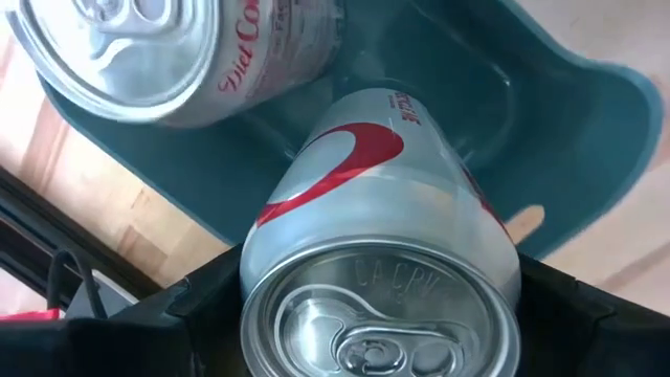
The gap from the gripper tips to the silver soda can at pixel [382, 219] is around 0.047 m.
